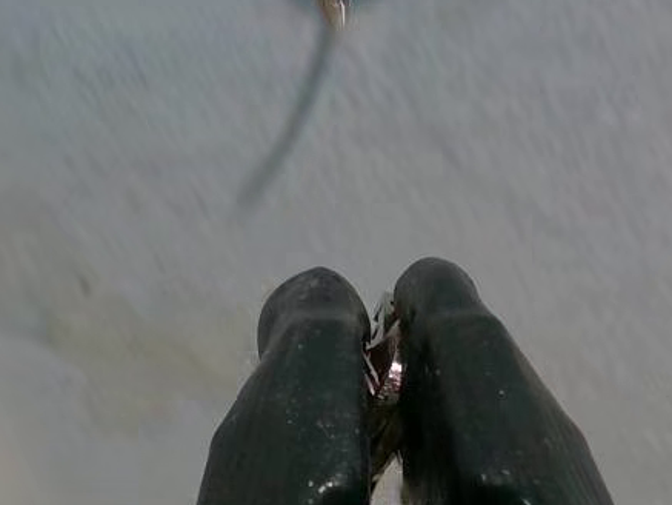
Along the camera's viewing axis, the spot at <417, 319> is 0.080 metres out.
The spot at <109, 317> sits 0.203 metres from the camera.
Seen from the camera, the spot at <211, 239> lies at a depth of 0.179 metres.
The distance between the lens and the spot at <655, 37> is 0.128 metres.
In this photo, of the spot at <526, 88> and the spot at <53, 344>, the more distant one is the spot at <53, 344>.
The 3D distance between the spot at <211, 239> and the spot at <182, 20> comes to 0.058 metres.
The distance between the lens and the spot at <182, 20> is 0.160 metres.
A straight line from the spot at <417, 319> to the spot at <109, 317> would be 0.150 metres long.
